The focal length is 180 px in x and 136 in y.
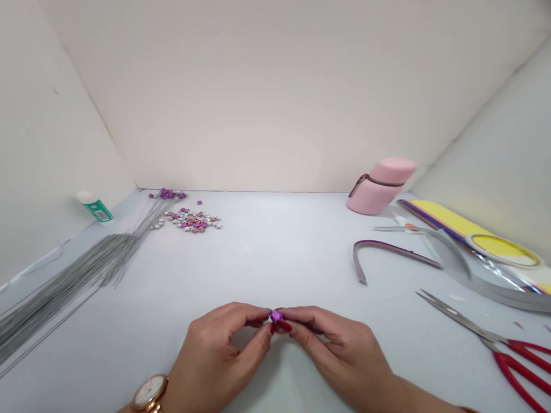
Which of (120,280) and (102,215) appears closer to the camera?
(120,280)

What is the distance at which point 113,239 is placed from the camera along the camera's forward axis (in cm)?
28.4

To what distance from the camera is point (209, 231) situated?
1.167 feet

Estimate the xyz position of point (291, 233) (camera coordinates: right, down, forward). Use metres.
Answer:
(0.031, 0.076, 0.390)

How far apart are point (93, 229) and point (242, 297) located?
34.4 cm

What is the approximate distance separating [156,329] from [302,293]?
0.205 meters

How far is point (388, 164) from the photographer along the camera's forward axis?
42.1cm

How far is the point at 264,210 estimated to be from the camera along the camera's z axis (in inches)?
17.54

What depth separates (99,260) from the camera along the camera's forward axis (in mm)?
243

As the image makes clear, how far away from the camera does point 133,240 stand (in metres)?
0.293

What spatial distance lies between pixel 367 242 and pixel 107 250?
487 millimetres

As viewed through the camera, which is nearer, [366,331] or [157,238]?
[366,331]

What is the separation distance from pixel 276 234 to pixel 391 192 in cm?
28.5

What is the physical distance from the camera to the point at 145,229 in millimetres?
319

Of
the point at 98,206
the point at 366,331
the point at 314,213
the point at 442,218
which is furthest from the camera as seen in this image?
the point at 442,218

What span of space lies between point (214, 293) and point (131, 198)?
0.372 meters

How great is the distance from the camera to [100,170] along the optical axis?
332 mm

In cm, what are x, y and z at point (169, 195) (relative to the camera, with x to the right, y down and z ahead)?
(-27.8, -3.8, 42.4)

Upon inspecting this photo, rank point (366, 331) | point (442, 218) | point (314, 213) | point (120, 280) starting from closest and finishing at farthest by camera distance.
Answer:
point (366, 331)
point (120, 280)
point (314, 213)
point (442, 218)

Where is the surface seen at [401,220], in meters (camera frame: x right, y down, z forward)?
(0.281, 0.044, 0.493)

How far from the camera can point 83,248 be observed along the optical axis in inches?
9.96

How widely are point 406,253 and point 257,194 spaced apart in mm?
349

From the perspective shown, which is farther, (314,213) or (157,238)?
(314,213)
